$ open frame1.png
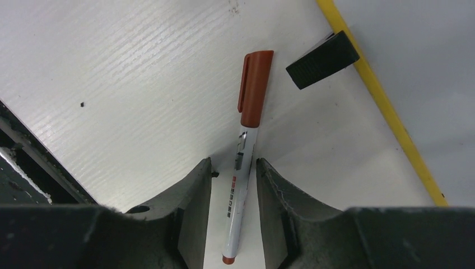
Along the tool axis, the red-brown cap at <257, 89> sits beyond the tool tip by 2.0 cm.
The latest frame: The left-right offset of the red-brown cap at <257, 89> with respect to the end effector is 1.3 cm right.
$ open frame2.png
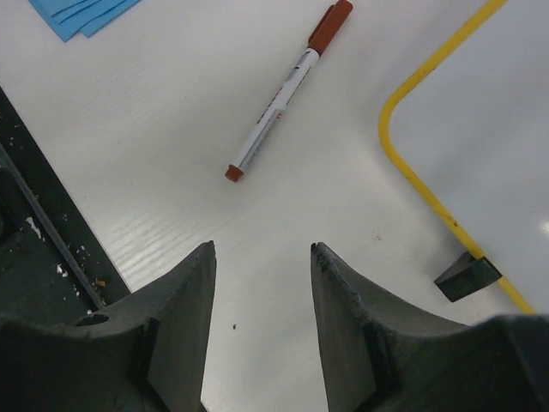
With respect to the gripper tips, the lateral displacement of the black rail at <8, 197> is 15.7 cm left.
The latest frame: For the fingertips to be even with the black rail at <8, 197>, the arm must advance 6.6 cm.
